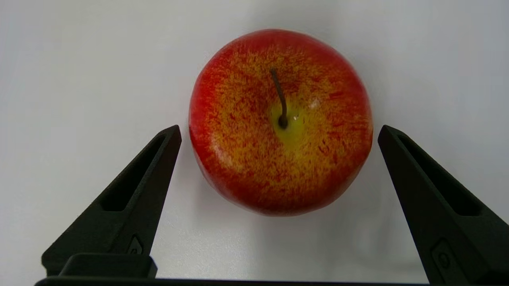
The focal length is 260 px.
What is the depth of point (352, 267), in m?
0.153
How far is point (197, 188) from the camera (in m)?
0.156
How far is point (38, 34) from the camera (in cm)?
17.1
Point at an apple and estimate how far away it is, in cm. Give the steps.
Position in the image: (281, 123)
Endpoints: (238, 204), (320, 42)
Apparent size = sqrt((320 - 238)^2 + (204 - 42)^2) = 182 px
Real size: about 8.1 cm
Distance from the camera = focal length * real size / apparent size = 260 * 8.1 / 182 = 11.6 cm
